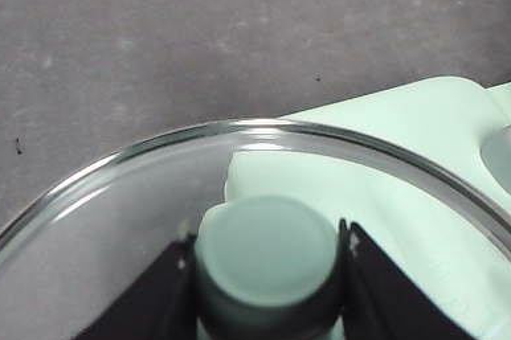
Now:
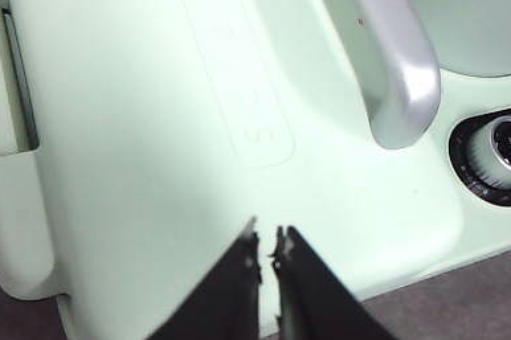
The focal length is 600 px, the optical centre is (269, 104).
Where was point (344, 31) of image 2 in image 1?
out of view
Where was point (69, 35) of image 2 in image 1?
hidden
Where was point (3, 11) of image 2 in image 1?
hidden
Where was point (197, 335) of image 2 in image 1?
on the gripper
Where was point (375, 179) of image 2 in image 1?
out of view
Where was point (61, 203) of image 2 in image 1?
out of view
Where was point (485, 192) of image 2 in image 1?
out of view
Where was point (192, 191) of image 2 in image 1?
out of view
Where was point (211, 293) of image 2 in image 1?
on the gripper
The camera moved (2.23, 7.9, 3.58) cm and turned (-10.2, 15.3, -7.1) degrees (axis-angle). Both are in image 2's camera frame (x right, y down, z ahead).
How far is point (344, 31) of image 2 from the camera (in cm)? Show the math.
Same point in image 1: out of view, so can't triangulate
Depth by eye ≈ 27.8 cm
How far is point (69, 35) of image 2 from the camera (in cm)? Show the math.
Same point in image 1: hidden, so can't triangulate
Depth by eye ≈ 24.8 cm
